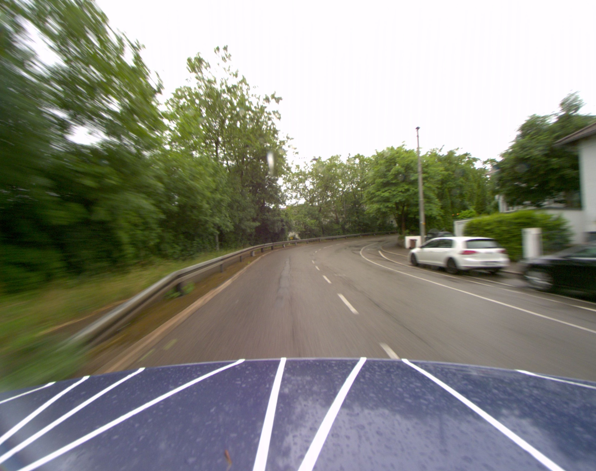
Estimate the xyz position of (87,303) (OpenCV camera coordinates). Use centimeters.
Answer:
(-474, 152, 498)

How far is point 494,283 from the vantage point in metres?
8.74

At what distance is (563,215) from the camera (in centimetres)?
1585

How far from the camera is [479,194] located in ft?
102

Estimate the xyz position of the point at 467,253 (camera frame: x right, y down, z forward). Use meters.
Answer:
(6.21, 0.67, 9.10)

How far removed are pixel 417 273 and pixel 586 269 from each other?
5578 millimetres

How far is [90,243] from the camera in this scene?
7083 millimetres

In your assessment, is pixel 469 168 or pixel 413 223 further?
pixel 469 168

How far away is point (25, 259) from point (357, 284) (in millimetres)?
9289

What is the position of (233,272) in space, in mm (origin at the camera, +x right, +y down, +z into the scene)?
(-2862, 1633, 10193)

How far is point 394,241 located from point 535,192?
13.9 m

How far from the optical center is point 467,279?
30.6 feet

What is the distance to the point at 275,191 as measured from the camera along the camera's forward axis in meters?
27.3

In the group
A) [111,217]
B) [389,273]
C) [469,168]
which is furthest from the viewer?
[469,168]

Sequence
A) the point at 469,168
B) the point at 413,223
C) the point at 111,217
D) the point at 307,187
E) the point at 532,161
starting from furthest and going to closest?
the point at 307,187 → the point at 469,168 → the point at 413,223 → the point at 532,161 → the point at 111,217

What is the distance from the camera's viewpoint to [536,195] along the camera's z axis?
21.7 metres

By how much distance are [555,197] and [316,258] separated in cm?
2229

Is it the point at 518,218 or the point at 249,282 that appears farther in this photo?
the point at 518,218

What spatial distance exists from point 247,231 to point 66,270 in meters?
15.1

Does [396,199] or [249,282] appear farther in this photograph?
[396,199]

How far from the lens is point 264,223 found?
3184 centimetres

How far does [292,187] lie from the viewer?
46.9m

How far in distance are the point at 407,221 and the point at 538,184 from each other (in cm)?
989
